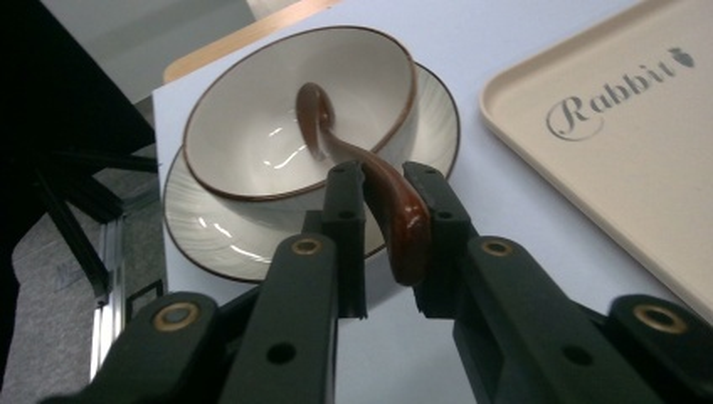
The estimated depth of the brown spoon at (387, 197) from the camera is 0.09 metres.
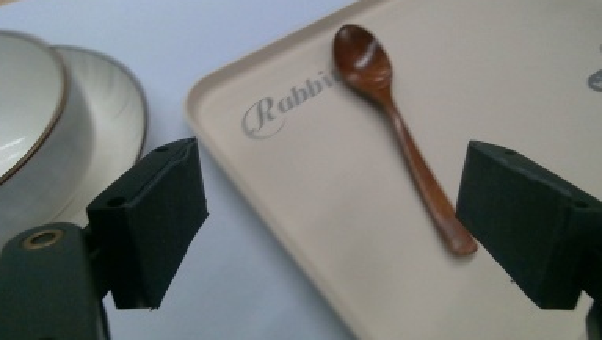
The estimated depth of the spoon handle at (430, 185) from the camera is 0.20 metres.
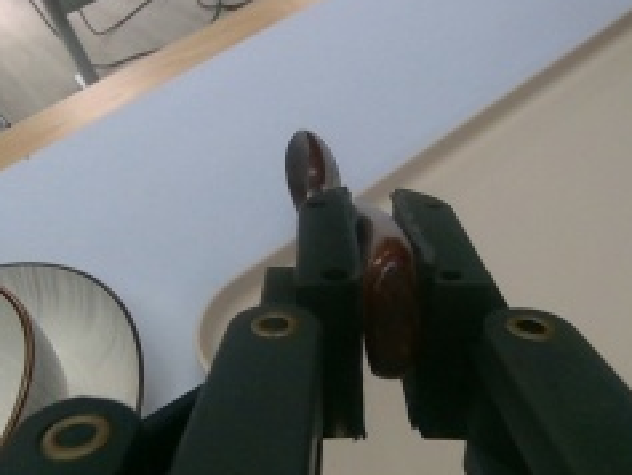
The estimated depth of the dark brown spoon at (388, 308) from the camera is 0.09 metres.
